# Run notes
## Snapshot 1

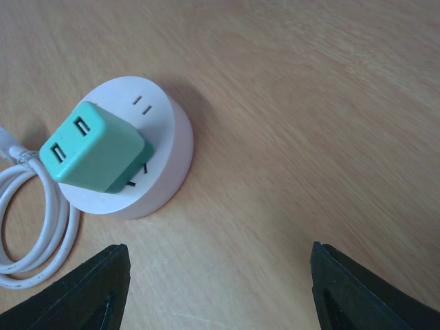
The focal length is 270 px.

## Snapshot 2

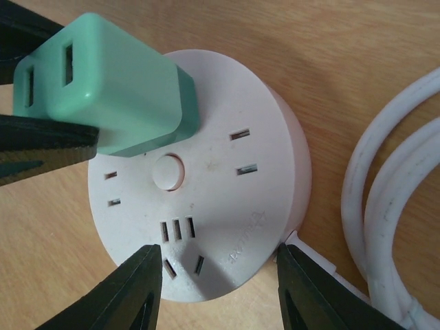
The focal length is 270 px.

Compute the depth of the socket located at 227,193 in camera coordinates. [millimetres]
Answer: 94
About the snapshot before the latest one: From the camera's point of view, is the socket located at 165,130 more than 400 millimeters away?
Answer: No.
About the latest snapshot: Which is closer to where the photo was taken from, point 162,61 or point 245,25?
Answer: point 162,61
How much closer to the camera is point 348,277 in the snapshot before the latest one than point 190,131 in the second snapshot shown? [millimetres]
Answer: 30
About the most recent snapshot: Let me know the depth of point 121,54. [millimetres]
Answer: 70
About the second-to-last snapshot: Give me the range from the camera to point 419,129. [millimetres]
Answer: 148
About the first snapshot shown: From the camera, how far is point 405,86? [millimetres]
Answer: 157
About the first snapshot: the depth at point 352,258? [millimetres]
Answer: 143
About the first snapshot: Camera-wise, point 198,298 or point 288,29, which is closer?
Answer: point 198,298
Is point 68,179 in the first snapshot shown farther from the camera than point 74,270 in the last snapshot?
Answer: No.
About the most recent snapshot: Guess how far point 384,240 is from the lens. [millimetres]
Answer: 84
